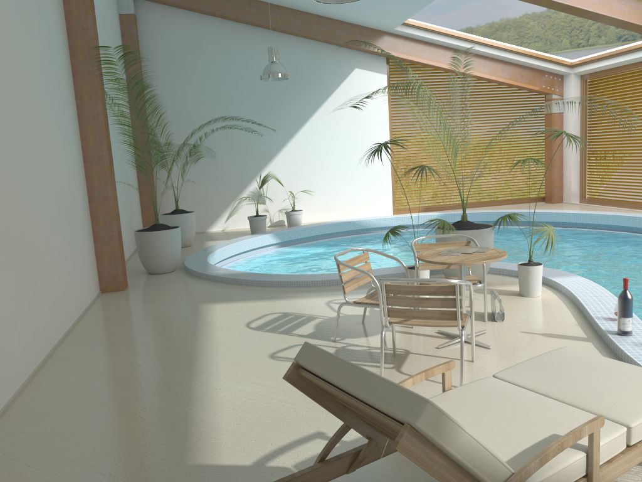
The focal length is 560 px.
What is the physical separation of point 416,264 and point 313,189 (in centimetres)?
806

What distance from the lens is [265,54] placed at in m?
12.2

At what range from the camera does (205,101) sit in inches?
476

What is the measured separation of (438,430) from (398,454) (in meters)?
1.43

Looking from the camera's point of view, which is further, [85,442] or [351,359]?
[351,359]

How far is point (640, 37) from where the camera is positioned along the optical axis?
16.6 m

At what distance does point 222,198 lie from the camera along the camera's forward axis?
12457mm

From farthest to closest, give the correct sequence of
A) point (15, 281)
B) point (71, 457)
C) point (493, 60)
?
point (493, 60), point (15, 281), point (71, 457)

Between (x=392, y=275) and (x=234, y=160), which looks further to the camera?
(x=234, y=160)

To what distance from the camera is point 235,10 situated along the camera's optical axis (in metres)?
11.6

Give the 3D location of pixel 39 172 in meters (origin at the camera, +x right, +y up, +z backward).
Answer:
(-2.55, 0.62, -5.04)

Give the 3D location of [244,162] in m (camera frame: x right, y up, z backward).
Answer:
(-1.70, 1.75, -12.44)

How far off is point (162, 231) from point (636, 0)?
7.56 metres

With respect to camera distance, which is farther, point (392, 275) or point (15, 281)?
point (392, 275)

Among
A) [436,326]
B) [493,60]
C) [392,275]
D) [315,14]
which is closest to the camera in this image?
[436,326]

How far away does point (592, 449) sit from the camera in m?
2.03

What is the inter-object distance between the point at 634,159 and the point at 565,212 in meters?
2.15

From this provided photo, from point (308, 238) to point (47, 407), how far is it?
27.2ft

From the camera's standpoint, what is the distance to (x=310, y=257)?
1005 centimetres

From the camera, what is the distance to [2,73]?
14.3ft

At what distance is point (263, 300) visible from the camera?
6236mm

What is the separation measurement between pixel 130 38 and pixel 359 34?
4838 millimetres

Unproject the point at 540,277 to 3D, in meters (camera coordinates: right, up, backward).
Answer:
(2.23, -0.37, -5.65)
